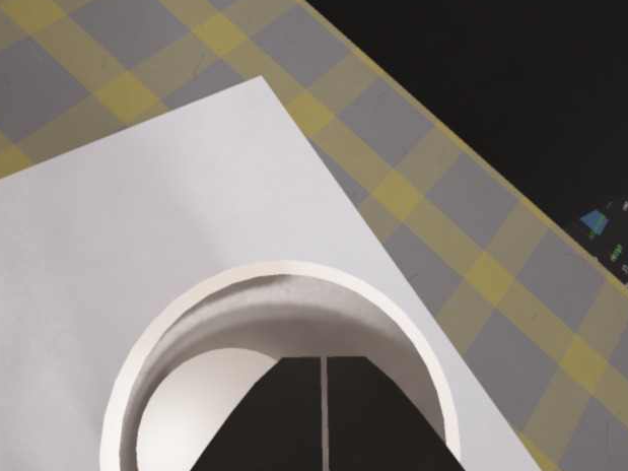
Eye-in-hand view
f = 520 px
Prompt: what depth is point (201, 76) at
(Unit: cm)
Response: ~23.6 centimetres.

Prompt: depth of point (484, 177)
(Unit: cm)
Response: ~26.0 centimetres.

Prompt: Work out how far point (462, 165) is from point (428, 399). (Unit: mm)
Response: ~170 millimetres.

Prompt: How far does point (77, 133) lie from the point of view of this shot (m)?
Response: ~0.210 metres.

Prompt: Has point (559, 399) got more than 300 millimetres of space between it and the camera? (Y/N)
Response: N.

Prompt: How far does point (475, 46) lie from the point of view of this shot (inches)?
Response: ~23.0 inches.

